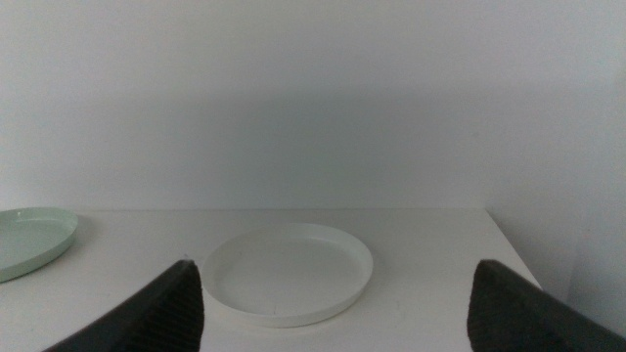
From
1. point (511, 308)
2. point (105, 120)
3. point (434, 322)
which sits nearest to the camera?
point (511, 308)

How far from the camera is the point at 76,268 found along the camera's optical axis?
0.522 m

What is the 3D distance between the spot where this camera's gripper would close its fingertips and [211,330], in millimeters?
327

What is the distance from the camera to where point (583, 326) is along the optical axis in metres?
0.083

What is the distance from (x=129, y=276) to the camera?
0.503m

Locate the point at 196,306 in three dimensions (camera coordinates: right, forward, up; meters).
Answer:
(-0.028, 0.113, -0.033)

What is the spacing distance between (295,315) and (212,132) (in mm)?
321

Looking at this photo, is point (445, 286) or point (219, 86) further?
point (219, 86)

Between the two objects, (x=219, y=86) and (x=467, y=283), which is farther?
(x=219, y=86)

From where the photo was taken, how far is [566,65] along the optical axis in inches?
22.46

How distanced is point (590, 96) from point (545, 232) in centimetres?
20.2

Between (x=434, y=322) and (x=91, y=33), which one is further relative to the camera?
(x=91, y=33)

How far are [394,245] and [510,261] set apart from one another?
0.432ft

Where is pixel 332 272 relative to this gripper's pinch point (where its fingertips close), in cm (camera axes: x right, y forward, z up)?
(2.1, 37.7, -7.3)

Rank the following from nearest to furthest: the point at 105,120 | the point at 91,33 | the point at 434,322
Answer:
1. the point at 434,322
2. the point at 91,33
3. the point at 105,120

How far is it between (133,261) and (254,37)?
32.0 cm

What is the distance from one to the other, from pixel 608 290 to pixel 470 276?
0.248m

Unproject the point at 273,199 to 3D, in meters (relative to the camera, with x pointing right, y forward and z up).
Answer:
(-0.050, 0.661, -0.033)

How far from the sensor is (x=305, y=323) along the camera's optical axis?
0.409 metres

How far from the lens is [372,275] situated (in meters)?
0.491

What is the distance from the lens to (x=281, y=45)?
0.581 m

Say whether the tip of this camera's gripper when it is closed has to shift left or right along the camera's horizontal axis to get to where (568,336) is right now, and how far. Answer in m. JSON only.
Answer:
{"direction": "right", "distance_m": 0.039}

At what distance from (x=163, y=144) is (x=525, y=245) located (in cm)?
55.5

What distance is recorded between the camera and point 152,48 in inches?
23.29

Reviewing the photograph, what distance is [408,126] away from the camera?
610 millimetres

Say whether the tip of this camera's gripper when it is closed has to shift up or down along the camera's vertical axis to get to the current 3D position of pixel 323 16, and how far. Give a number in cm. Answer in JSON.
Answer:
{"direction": "up", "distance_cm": 23.9}

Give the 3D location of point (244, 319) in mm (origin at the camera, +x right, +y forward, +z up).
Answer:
(-58, 412, -131)
